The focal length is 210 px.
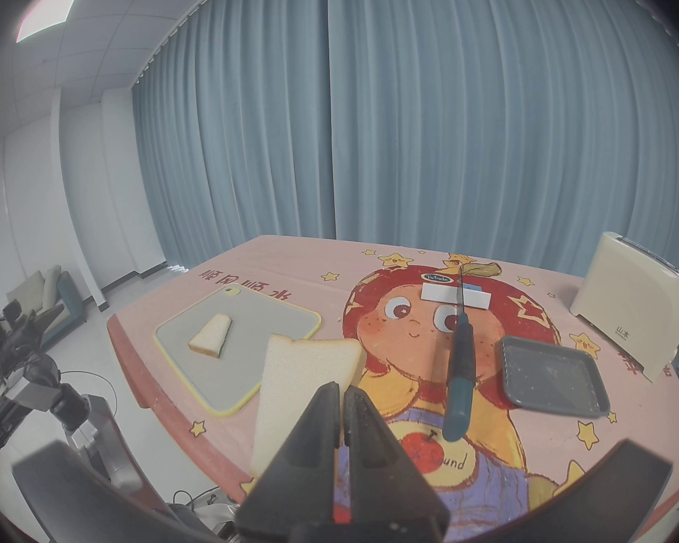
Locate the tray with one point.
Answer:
[552,373]

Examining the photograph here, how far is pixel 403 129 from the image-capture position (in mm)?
842

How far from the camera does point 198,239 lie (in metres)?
1.964

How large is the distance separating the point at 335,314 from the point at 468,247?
2.964ft

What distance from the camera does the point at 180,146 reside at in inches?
59.04

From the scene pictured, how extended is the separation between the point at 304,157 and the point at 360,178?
0.347 m

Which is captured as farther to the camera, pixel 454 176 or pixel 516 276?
pixel 454 176

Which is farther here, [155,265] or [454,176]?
[155,265]

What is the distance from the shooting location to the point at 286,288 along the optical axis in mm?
399

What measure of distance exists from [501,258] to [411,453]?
106.6 cm

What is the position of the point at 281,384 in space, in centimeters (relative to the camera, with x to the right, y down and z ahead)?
(-3.0, 5.8, 9.5)

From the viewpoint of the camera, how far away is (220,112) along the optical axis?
1182mm

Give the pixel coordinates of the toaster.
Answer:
(636,300)

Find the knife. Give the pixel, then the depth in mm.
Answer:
(461, 365), 147 mm

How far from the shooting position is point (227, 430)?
154 millimetres

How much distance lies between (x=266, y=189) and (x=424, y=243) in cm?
109.5

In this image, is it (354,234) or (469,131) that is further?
(354,234)

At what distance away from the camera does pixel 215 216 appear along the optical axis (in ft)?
5.498

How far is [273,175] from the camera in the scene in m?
1.243

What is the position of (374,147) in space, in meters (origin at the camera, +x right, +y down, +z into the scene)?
(0.168, -0.603, 0.908)
